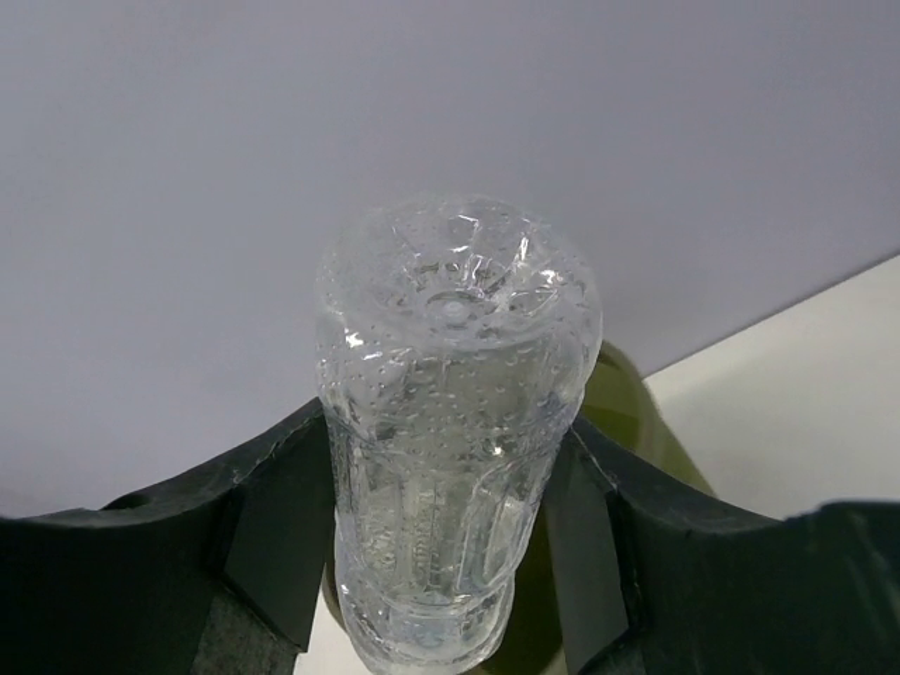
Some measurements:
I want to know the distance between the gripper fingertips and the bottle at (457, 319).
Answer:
Roughly 1.2 inches.
